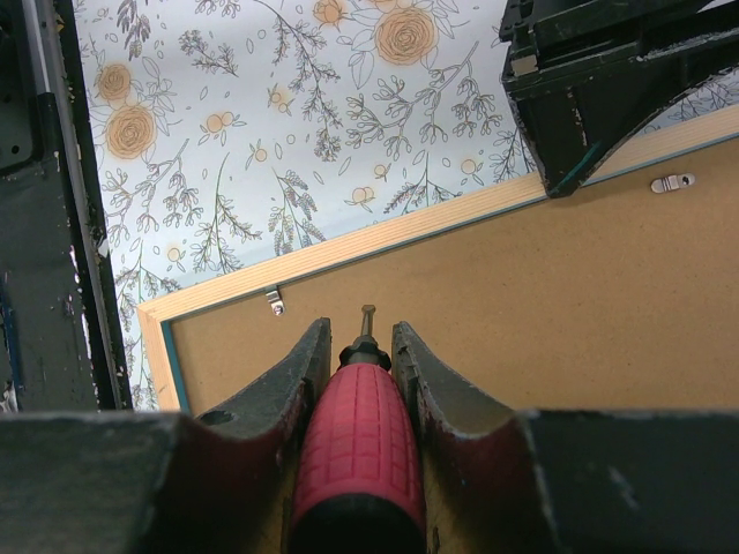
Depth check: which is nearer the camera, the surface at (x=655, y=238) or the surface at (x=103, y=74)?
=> The surface at (x=655, y=238)
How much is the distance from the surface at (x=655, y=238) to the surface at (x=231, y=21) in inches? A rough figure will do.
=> ~12 inches
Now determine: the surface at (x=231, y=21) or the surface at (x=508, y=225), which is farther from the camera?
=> The surface at (x=231, y=21)
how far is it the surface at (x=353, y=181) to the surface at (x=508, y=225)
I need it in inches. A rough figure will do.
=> ~4 inches
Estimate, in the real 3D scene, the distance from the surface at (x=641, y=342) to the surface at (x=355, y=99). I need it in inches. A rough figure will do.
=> ~9 inches
